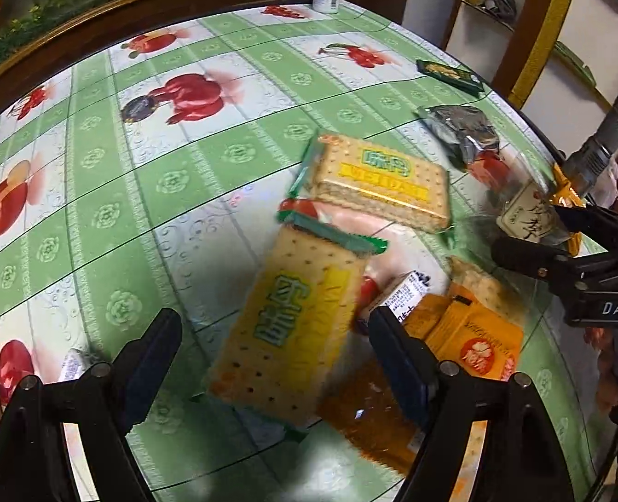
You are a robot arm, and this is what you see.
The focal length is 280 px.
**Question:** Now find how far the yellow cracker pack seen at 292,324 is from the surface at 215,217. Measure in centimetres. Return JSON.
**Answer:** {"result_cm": 8}

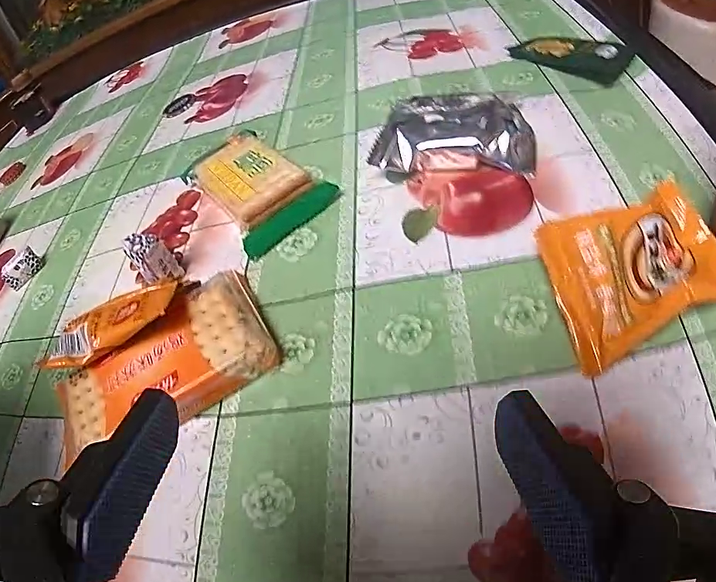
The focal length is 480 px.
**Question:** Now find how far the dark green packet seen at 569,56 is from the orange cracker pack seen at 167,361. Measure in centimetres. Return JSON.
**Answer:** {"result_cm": 32}

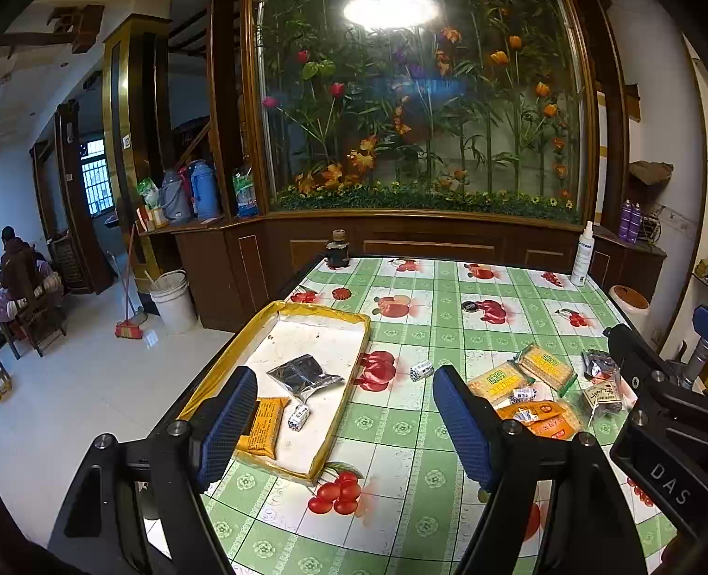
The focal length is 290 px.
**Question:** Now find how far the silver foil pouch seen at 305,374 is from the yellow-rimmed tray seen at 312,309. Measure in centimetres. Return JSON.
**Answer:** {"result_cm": 15}

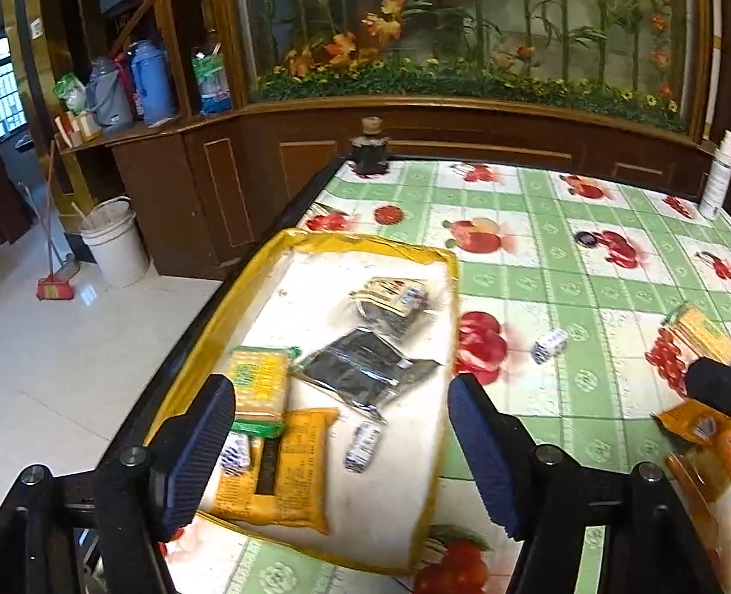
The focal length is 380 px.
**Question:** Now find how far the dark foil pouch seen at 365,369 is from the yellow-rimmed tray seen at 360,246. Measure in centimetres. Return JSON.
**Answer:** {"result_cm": 16}

